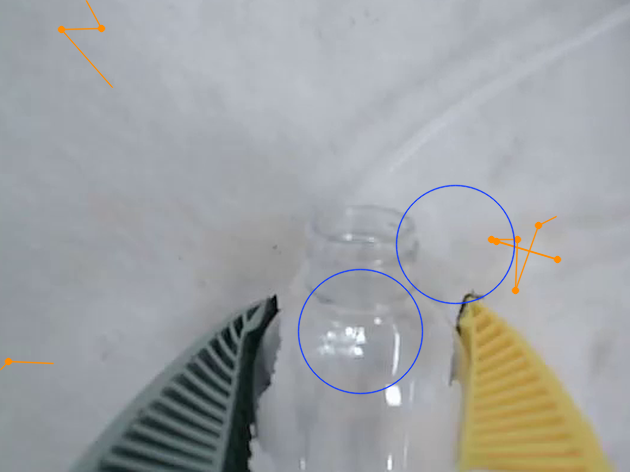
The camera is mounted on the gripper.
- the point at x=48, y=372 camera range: 15 centimeters
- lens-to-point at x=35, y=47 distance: 13 centimeters
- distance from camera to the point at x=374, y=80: 13 centimeters
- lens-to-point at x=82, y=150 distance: 14 centimeters
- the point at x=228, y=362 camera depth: 10 centimeters
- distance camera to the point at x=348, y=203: 13 centimeters
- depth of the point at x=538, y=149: 13 centimeters
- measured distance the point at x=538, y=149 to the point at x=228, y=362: 9 centimeters
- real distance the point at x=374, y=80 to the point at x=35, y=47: 8 centimeters
